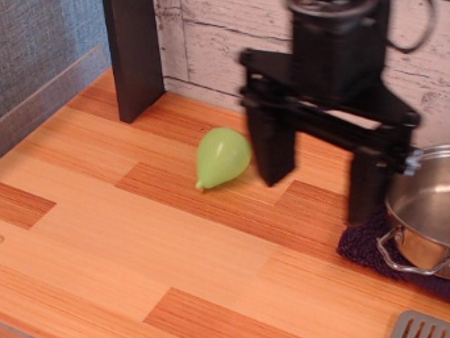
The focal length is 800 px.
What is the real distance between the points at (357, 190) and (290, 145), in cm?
6.2
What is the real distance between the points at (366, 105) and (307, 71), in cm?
3.2
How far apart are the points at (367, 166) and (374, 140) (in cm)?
1.3
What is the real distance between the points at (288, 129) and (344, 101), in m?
0.061
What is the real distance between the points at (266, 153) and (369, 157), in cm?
6.7
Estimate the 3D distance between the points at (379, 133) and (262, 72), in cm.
6.8
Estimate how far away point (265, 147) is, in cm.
41.6
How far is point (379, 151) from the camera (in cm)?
37.0
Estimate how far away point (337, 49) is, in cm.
35.6
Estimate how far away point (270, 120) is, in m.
0.409
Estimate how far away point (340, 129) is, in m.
0.389
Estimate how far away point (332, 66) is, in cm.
36.2
